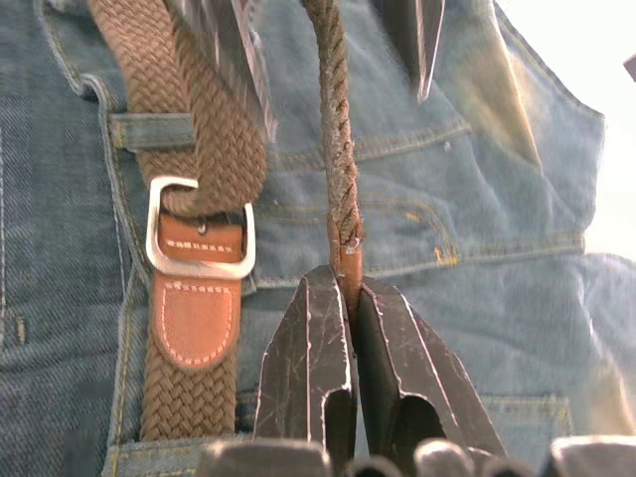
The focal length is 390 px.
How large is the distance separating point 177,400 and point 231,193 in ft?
0.247

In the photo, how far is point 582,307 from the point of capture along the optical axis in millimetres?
242

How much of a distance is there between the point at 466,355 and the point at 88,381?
0.176 m

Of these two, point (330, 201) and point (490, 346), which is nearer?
point (330, 201)

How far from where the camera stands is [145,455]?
0.122 metres

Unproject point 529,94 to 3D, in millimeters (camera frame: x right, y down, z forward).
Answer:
(177, -119, 323)

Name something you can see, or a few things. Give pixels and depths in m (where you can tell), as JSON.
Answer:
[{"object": "braided belt", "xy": [205, 130]}, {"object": "silver buckle", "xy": [201, 227], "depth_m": 0.152}]

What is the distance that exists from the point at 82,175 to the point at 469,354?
204 millimetres

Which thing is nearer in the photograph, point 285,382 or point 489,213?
point 285,382

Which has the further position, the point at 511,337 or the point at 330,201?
the point at 511,337

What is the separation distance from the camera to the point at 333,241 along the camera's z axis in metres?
0.092

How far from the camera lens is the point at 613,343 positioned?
0.850ft

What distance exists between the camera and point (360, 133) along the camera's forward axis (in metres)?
0.227

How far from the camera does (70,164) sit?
0.155 meters

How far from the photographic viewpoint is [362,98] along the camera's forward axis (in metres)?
0.236

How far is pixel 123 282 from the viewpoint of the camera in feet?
0.479

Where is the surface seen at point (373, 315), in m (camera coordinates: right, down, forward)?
(0.011, 0.016, 0.077)

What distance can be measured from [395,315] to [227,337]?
8.7 centimetres
